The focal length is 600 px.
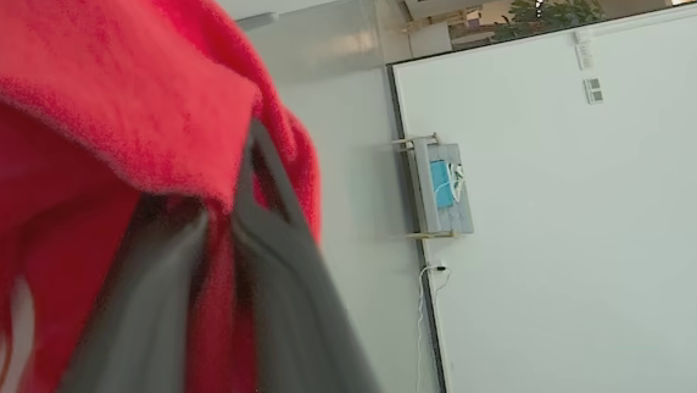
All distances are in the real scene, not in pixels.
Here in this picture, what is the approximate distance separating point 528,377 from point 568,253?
663 mm

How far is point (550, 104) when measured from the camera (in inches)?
134.75

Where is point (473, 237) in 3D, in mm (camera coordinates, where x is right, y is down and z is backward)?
(640, 201, -3538)

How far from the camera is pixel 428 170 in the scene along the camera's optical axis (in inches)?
140.04

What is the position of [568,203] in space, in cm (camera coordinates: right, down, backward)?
(107.8, 1.2, -342.3)

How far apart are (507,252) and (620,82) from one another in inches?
40.24

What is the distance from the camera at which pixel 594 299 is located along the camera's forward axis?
134.06 inches

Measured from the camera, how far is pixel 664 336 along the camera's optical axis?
334.7 cm

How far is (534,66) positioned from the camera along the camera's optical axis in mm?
3439

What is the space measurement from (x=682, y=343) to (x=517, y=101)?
1344mm

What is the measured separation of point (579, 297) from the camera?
3424 mm

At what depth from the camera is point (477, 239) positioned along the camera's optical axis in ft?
11.603

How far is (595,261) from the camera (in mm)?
3399

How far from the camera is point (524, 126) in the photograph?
136.37 inches

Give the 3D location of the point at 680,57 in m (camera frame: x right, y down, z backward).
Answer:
(1.577, -0.689, -3.273)
